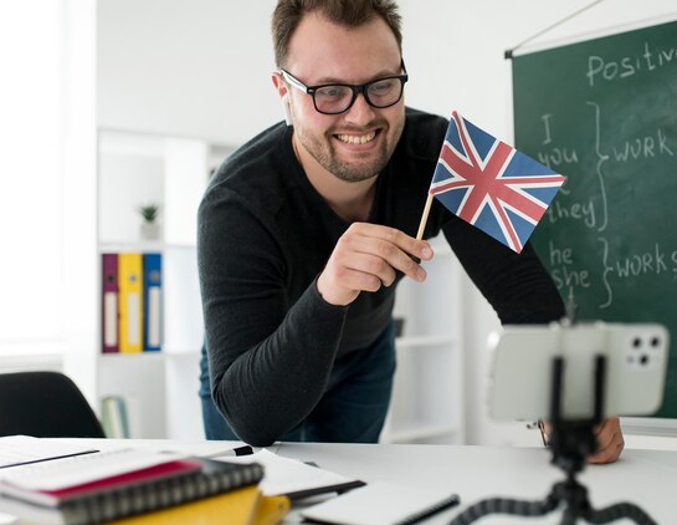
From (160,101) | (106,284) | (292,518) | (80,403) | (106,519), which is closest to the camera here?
(106,519)

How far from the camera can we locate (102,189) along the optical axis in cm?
355

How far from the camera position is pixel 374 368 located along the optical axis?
2.06 m

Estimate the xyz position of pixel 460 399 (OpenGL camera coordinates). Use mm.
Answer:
(584, -658, -3898)

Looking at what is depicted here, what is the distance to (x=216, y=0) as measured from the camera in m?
3.88

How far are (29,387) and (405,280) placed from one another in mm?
2389

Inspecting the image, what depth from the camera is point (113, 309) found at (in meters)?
3.09

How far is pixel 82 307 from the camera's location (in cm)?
316

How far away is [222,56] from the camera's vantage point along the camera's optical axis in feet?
12.7

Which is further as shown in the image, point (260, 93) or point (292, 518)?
point (260, 93)

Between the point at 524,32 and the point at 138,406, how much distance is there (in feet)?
7.81

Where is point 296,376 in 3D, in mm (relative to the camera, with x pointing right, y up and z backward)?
(-71, -190, -1363)

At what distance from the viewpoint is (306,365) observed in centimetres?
136

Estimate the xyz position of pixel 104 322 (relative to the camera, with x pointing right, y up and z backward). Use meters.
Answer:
(-0.88, -0.23, -3.09)

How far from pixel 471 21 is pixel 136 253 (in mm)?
2043

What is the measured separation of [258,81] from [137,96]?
64cm

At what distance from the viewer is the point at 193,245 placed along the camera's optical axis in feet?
10.6

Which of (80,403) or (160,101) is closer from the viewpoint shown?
(80,403)

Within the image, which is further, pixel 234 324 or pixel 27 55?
pixel 27 55

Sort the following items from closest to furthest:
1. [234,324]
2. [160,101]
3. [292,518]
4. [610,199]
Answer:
[292,518]
[234,324]
[610,199]
[160,101]

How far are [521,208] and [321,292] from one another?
1.39 feet

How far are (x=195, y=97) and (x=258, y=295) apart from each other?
246 centimetres

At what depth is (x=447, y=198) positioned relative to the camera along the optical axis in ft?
4.90
